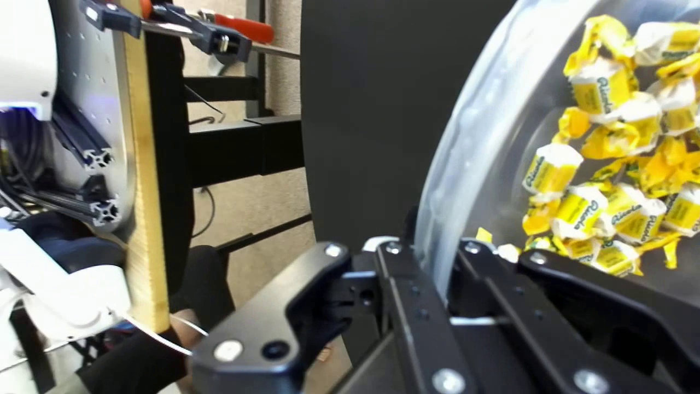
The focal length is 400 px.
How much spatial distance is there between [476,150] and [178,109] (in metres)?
0.410

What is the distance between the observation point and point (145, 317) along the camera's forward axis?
1.610 ft

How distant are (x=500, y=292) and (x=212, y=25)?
0.362m

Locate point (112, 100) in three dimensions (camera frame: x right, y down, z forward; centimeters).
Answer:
(-23.4, -9.5, 39.2)

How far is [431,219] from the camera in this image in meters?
0.136

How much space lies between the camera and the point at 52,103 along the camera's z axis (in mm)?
422

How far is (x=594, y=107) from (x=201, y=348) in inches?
6.88

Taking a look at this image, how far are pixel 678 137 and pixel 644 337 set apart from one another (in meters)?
0.123

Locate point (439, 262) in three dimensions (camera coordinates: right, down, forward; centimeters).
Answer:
(2.7, 2.0, 12.6)

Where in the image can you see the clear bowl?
(465, 142)

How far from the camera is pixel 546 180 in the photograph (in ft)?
0.595

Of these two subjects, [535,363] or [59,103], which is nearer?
[535,363]

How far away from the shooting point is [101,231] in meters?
0.483

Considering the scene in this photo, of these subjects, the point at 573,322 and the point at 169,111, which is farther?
the point at 169,111

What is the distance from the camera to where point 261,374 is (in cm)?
8.6

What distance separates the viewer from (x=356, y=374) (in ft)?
0.269

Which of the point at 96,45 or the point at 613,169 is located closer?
the point at 613,169

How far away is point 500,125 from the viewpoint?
121 mm
